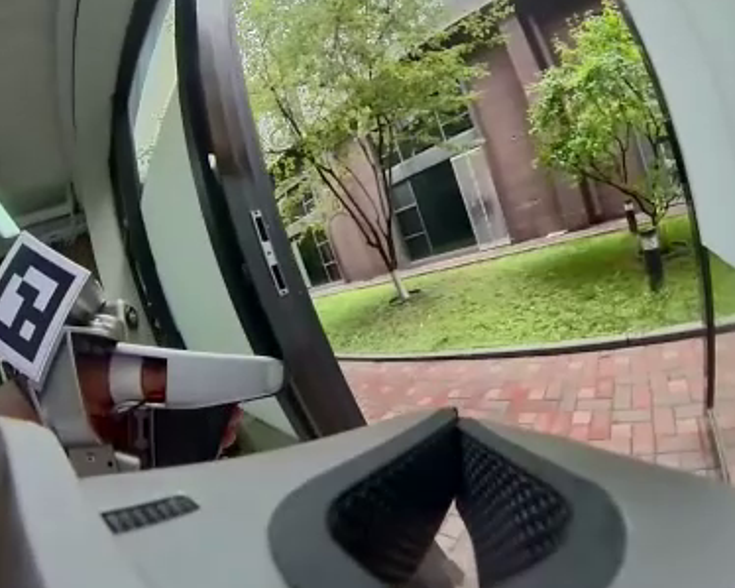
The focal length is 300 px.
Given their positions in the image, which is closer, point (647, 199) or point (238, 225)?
point (238, 225)

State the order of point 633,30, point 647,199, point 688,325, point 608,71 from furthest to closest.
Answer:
1. point 647,199
2. point 608,71
3. point 688,325
4. point 633,30

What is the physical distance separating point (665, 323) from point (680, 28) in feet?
6.026

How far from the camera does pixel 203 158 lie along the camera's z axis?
463 millimetres

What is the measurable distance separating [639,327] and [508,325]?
1143 millimetres

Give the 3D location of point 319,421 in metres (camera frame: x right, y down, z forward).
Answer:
(-0.097, 0.241, 0.557)

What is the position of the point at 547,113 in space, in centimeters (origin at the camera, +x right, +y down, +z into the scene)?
(183.7, -195.8, 238.3)

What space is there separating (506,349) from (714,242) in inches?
67.77

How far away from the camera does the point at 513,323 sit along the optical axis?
241.3 cm

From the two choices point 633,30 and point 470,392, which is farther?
point 470,392

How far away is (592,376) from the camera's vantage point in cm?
132.3

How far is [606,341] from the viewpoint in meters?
1.459

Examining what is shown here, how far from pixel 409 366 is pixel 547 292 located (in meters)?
1.662

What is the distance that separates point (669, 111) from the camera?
43.3cm

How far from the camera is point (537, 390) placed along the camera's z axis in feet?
4.895

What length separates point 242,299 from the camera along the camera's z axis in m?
0.503

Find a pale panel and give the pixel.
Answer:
[724,101]

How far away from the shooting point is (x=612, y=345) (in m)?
1.426
